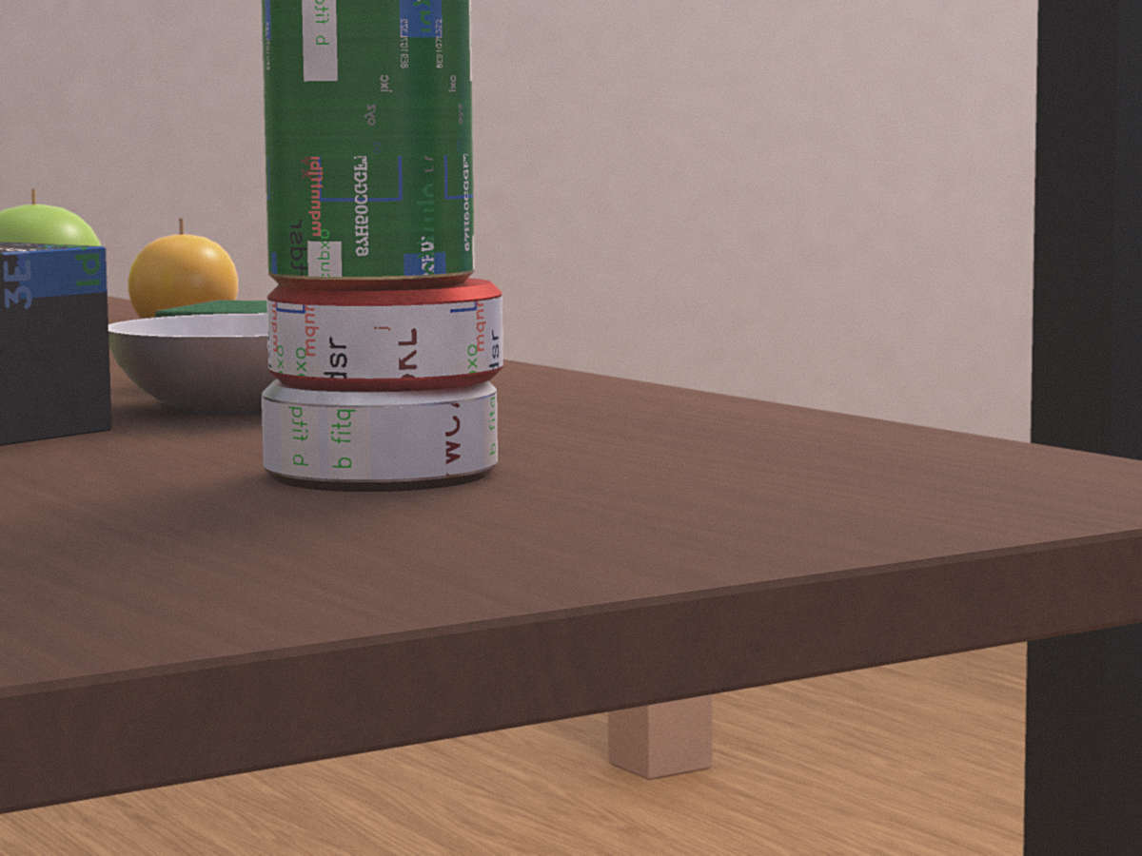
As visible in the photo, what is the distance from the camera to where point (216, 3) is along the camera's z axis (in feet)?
15.796

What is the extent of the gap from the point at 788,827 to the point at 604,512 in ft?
7.161

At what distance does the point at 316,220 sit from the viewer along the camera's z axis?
819 millimetres

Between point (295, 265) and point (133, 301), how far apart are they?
612 mm

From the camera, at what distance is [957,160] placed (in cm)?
438.8

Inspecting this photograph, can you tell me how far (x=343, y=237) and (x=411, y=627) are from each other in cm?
24.3

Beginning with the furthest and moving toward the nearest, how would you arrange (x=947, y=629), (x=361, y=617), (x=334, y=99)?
1. (x=334, y=99)
2. (x=947, y=629)
3. (x=361, y=617)

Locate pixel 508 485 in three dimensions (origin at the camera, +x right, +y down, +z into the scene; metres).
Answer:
(-0.022, 0.020, 0.838)

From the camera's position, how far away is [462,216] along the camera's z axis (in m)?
0.837

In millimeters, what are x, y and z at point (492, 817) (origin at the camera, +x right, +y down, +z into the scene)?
(-98, 486, 2952)

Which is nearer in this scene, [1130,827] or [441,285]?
[441,285]

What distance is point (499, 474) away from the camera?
0.865m

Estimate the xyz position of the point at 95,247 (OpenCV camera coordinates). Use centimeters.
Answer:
(-19.7, -7.5, 98.1)

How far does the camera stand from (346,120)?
2.660ft

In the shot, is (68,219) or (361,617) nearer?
(361,617)

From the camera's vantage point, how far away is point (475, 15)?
4.645m

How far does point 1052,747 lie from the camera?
6.451ft

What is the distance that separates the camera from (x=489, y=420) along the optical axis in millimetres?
848

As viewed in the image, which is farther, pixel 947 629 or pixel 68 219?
pixel 68 219

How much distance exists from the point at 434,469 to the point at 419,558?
5.06 inches

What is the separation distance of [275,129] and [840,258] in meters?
3.710

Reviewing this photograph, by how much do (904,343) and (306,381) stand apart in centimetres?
370.6

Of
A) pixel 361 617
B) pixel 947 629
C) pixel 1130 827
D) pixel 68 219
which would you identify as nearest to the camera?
pixel 361 617
